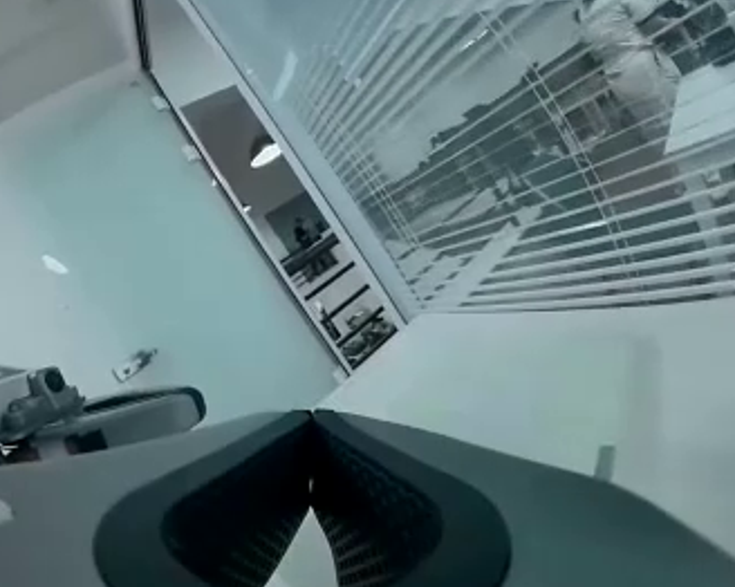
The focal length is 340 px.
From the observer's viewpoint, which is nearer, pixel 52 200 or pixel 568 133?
pixel 568 133

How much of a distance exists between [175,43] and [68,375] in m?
1.713

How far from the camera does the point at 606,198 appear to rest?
349 mm

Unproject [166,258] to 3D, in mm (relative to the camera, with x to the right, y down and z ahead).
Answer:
(-914, -143, 1373)

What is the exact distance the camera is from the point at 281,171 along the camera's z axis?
379.8 cm

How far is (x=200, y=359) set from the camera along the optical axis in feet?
4.660

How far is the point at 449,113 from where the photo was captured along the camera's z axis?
43.0 cm

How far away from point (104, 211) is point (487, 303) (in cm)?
159.5

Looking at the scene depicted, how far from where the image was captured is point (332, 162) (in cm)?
69.4

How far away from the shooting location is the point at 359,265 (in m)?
0.842

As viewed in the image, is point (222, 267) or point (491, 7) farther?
point (222, 267)

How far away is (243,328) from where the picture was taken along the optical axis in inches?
60.00

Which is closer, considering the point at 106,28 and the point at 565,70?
the point at 565,70

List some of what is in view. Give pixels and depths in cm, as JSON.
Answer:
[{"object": "board", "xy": [541, 370], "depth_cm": 40.6}]

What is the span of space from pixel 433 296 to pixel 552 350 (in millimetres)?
336

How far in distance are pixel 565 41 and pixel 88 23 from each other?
2351mm

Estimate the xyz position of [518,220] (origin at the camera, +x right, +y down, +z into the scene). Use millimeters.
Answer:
(220, -100, 466)

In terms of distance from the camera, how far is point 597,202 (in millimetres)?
361
